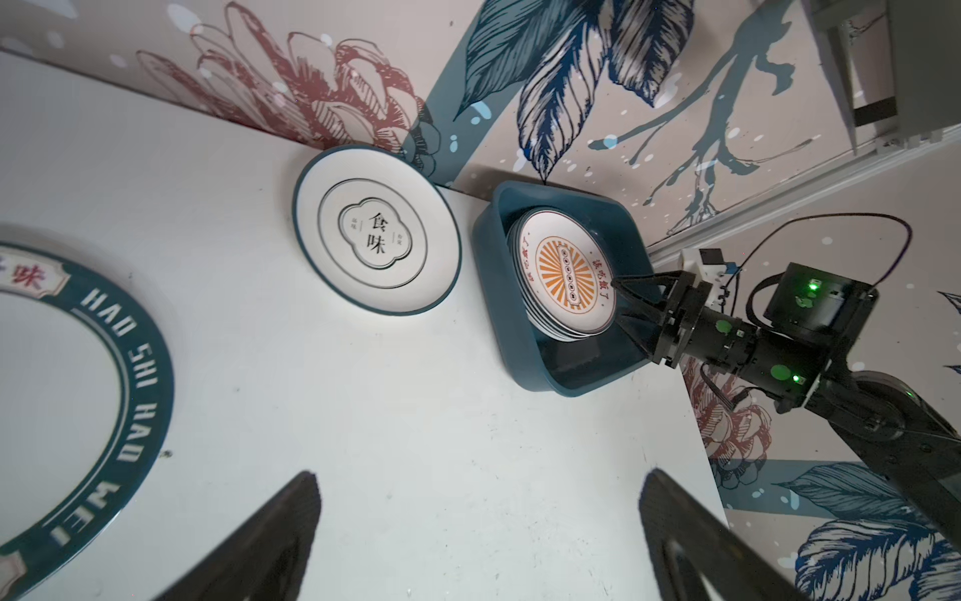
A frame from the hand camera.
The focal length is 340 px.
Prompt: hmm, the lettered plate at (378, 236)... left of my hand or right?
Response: left

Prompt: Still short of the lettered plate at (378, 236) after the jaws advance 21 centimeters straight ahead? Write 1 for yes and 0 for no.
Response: 1

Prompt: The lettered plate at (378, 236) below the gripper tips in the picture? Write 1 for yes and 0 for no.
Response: 0

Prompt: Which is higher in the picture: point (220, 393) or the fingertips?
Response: point (220, 393)

